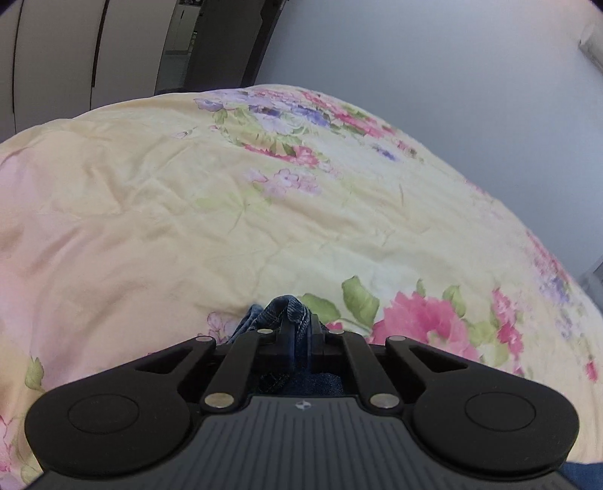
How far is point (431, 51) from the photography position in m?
1.290

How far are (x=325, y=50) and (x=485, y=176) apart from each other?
1374 millimetres

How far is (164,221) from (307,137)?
0.322m

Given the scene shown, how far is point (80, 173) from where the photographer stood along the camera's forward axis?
0.210m

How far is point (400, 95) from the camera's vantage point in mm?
1524

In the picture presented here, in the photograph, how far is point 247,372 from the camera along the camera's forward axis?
0.074 metres

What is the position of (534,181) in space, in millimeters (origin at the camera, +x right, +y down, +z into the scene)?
(1566, -476, 1361)

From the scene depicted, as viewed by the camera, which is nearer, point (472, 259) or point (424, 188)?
point (472, 259)

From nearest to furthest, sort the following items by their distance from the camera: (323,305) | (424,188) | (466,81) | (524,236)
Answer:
(323,305) < (424,188) < (524,236) < (466,81)

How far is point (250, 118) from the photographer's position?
427 millimetres

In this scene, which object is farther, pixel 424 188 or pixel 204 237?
pixel 424 188

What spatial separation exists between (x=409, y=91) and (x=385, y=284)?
67.26 inches

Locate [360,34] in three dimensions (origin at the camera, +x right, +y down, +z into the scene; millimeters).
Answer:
(387, -1434, 1407)

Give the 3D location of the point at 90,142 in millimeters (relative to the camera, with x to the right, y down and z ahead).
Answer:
(-253, -132, 246)

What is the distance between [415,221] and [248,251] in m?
0.282

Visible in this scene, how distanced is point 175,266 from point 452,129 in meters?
1.842

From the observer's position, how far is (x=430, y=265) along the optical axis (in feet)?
1.120

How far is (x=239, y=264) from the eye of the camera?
0.763 ft

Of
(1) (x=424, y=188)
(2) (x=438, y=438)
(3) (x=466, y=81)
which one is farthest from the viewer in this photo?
(3) (x=466, y=81)

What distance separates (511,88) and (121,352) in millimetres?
2073

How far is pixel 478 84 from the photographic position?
4.143 ft

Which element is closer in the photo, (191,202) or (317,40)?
(191,202)

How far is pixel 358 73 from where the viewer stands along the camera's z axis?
1.556 metres
